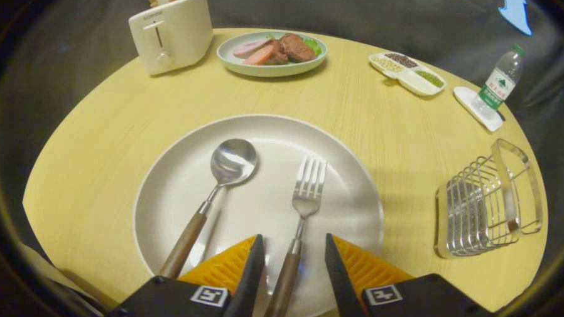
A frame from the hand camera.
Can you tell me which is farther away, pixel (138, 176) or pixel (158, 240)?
pixel (138, 176)
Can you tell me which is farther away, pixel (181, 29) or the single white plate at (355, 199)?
pixel (181, 29)
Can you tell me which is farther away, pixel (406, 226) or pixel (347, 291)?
pixel (406, 226)
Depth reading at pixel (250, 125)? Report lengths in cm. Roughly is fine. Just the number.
23
